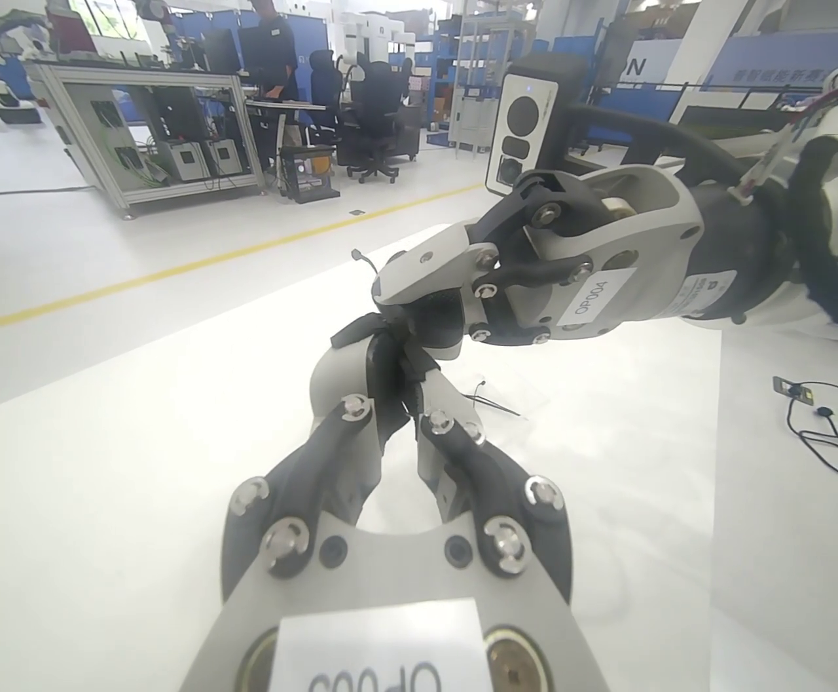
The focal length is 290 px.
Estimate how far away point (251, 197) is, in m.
2.914
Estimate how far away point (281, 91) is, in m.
2.629
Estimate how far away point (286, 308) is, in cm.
47.2
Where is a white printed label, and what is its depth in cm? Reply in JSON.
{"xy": [378, 646], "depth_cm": 4.8}
